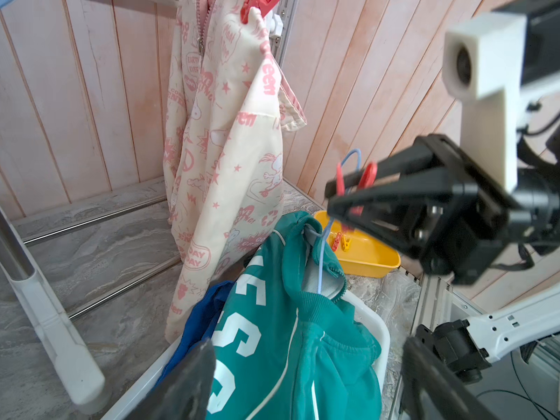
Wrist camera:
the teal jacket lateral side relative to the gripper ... Left.
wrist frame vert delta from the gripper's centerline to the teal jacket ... Down: 13.8 cm.
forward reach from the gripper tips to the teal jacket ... 9.0 cm.
